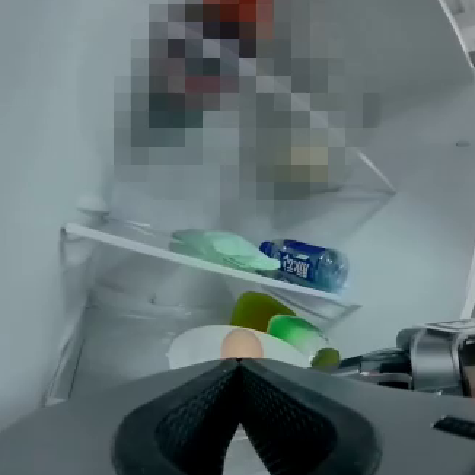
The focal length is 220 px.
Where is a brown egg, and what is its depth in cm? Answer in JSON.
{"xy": [241, 344], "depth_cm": 21.1}
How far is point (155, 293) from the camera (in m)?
0.450
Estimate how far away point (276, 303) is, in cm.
44.4
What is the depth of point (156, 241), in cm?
42.8
